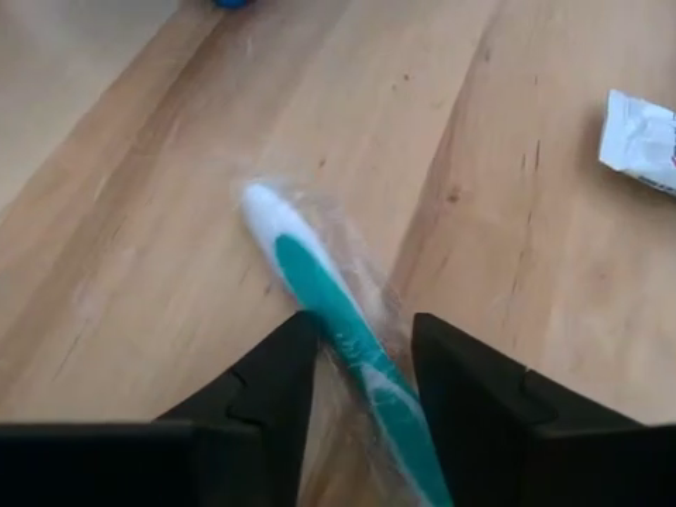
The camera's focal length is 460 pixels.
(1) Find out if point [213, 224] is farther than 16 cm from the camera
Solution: no
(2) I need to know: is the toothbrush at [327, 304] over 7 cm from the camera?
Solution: yes
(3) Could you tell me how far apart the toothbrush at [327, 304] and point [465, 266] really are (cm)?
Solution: 4.1
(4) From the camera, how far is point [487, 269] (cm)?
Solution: 12.3
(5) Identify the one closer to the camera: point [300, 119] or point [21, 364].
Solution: point [21, 364]
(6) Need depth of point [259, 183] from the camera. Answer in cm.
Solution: 11.7
